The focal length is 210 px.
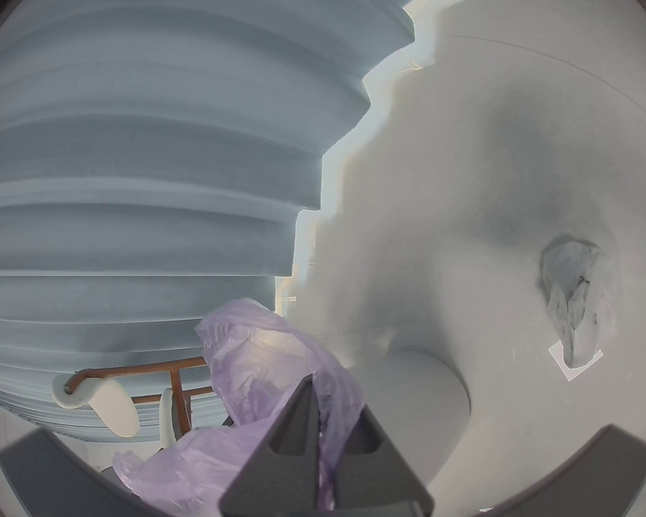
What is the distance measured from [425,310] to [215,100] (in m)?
0.484

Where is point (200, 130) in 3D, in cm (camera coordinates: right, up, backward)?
(-21.7, 22.7, -29.8)

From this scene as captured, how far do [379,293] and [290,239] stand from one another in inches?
12.04

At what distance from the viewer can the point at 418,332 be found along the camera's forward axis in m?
0.286

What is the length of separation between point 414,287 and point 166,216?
0.504 meters

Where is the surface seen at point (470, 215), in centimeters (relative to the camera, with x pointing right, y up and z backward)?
(19.2, 5.8, -23.0)

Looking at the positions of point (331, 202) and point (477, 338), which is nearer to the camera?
point (477, 338)

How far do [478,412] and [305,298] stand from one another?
0.467m

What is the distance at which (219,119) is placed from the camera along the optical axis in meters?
0.312

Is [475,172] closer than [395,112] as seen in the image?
Yes

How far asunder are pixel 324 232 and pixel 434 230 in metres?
0.266

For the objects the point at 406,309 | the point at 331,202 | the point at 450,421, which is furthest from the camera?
the point at 331,202

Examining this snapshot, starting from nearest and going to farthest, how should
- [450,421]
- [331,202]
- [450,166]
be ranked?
[450,421] → [450,166] → [331,202]

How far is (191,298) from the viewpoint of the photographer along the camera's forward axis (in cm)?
53.2

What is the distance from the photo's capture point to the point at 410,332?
29.8 cm

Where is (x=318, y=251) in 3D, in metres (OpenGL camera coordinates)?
(-0.012, 0.018, -0.510)

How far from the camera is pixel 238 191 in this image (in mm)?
361

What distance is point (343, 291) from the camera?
43.4cm

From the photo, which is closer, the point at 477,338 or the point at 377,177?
the point at 477,338

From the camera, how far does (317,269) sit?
513mm

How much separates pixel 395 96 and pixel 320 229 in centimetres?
32.8

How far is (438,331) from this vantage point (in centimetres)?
26.1

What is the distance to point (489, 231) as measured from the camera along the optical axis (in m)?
0.210
